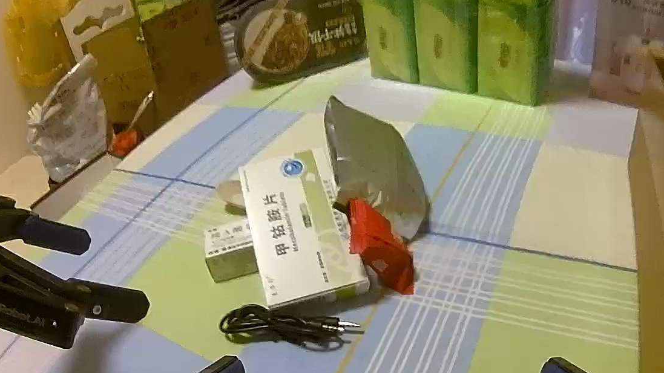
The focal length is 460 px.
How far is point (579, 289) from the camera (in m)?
0.310
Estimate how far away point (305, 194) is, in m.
0.331
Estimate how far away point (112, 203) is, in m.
0.448
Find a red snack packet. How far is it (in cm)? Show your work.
Position in the image: (382, 250)
Edges: (349, 217), (413, 277)
Apparent span = √((413 - 349)² + (277 - 217)²) = 88 px
Real span ≈ 6.2 cm
Distance from the camera = focal length · real span / apparent span = 460 · 6.2 / 88 = 32.4 cm
